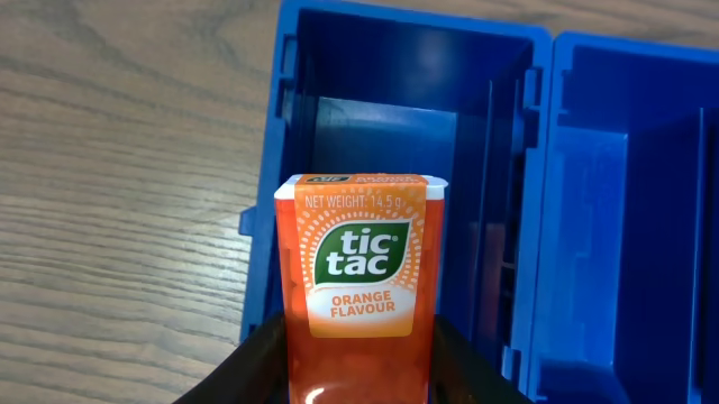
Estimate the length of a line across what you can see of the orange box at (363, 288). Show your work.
Actual size: about 3.5 cm
Opposite edges: (283, 288), (436, 288)
Size in the image = 436 - 283 = 153 px
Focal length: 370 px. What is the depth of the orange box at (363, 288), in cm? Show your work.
Depth = focal length * actual size / size in the image = 370 * 3.5 / 153 = 8.5 cm
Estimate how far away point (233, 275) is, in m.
0.199
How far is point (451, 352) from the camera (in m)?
0.074
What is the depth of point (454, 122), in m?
0.207
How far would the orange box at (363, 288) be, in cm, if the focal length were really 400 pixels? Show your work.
Depth = focal length * actual size / size in the image = 400 * 3.5 / 153 = 9.2 cm
